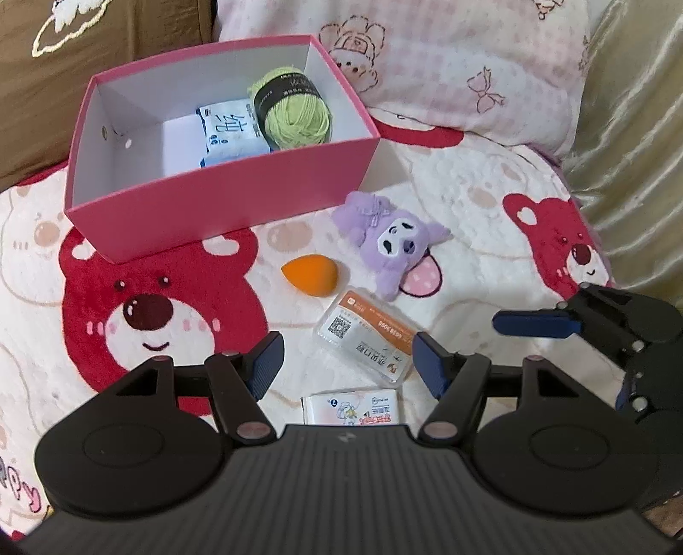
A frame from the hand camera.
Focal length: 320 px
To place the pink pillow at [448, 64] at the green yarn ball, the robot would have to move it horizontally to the left in the image.
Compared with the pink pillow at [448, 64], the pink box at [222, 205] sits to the left in the photo.
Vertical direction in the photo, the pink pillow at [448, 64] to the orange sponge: down.
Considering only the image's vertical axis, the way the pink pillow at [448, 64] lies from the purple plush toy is up.
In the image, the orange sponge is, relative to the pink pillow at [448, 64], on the left.
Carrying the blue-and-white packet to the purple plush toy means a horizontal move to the right in the frame.
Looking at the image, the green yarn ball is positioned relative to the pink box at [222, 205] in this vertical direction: up.
